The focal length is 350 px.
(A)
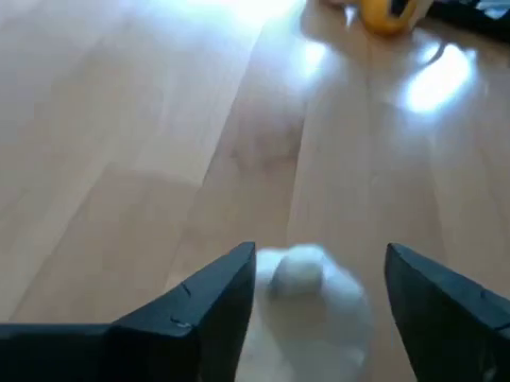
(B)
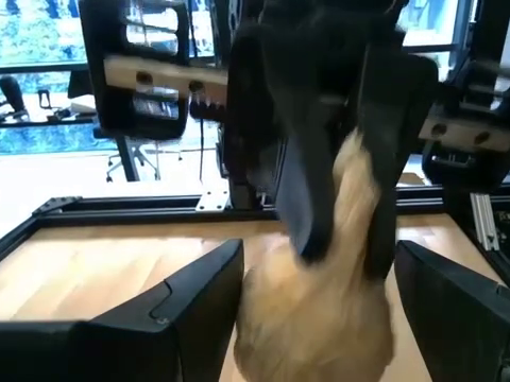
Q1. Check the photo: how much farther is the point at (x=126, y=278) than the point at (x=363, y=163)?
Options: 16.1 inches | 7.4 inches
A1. 16.1 inches

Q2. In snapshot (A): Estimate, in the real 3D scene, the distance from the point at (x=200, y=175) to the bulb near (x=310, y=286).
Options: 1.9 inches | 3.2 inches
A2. 3.2 inches

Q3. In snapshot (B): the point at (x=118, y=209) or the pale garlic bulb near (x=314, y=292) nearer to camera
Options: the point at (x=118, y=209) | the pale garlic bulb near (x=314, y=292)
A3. the pale garlic bulb near (x=314, y=292)

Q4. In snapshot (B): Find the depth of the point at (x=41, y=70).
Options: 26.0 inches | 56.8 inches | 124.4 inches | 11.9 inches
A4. 124.4 inches

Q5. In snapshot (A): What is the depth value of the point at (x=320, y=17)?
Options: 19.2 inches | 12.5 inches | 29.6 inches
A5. 12.5 inches

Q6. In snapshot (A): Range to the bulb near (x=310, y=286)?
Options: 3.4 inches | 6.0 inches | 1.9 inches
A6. 6.0 inches

